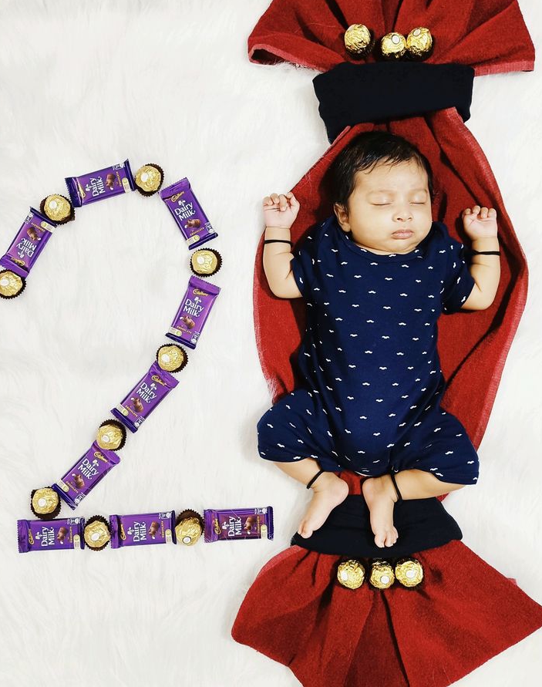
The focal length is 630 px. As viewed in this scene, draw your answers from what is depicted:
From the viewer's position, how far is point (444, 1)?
1.03 m

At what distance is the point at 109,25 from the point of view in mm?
1138

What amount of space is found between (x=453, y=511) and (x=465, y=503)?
0.03 m

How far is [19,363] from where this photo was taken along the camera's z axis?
1156mm

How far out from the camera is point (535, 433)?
1.13 meters

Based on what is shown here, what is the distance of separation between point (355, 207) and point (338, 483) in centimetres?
47

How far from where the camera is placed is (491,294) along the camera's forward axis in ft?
3.53

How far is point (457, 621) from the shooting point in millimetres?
1059

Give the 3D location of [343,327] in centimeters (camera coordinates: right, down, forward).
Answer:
(12, -3, 104)

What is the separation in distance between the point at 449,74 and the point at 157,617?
1.07 m

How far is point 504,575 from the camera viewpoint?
3.73 feet

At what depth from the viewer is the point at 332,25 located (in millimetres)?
1058

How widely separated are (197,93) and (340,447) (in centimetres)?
69

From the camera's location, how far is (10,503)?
1161 millimetres

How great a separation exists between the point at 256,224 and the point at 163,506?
1.78ft

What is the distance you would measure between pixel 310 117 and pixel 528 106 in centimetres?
39

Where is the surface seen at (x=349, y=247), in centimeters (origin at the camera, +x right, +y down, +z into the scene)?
(13, -16, 105)

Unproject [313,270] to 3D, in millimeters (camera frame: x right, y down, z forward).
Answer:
(72, -125, 1066)
